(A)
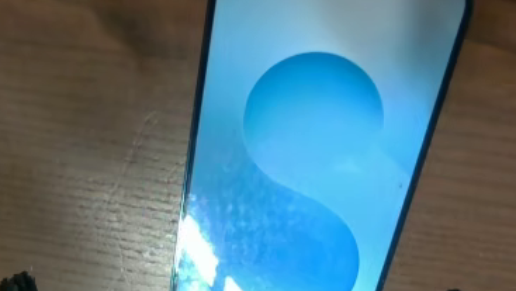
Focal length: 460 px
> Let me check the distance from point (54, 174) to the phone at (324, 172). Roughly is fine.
Measured in 3D, the distance from point (54, 174) to the phone at (324, 172) is 9 centimetres.
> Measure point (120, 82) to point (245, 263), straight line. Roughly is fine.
The real-world distance between point (120, 82) and point (245, 263) is approximately 8 centimetres.
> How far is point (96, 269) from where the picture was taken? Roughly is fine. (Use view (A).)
The depth of point (96, 269) is 17 centimetres.
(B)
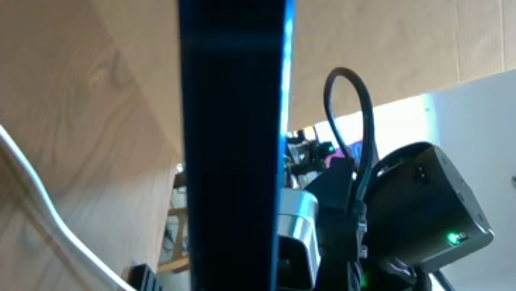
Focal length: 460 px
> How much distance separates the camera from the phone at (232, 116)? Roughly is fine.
The range from the camera to the phone at (232, 116) is 5 centimetres.
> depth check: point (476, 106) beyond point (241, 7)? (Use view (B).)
yes
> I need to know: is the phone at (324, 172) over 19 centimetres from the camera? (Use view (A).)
no
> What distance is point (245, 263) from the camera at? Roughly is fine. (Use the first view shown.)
Point (245, 263) is at a depth of 16 centimetres.
